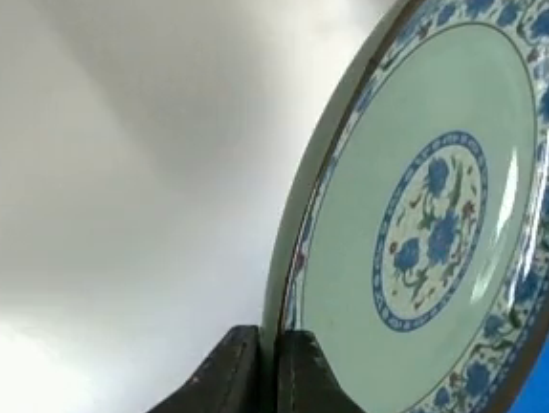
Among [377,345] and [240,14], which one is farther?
[240,14]

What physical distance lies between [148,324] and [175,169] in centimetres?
5.5

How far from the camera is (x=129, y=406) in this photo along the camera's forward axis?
0.862 feet

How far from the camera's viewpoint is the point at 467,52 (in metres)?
0.15

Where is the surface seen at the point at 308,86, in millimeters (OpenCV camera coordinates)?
(14, -48, 306)

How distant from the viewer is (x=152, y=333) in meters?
0.26

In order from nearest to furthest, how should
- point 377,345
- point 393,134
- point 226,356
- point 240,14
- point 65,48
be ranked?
1. point 226,356
2. point 393,134
3. point 377,345
4. point 65,48
5. point 240,14

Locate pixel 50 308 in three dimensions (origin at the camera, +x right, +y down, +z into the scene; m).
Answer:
(-0.069, 0.032, 0.234)

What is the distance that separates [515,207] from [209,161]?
122mm

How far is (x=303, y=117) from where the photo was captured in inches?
12.06

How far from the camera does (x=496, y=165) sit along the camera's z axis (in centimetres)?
17.4

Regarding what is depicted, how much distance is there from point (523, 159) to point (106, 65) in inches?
5.12

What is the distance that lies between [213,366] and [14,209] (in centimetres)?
12.7

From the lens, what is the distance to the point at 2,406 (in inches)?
8.98

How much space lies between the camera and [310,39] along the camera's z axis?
0.995ft

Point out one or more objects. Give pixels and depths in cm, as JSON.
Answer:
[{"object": "teal plate", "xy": [452, 201], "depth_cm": 16.7}]

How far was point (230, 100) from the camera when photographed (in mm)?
276

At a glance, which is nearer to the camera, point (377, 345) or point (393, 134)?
point (393, 134)
